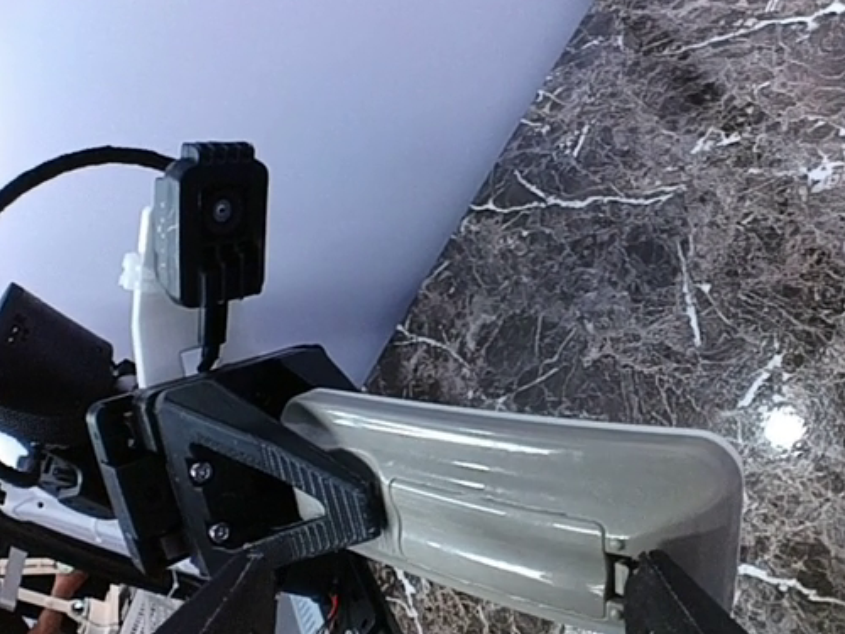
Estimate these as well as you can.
From the end effector fingertips to the rectangular cover at (484, 513) it is 2.4 cm.
From the end effector fingertips to the remote at (534, 492) it is 2.5 cm.
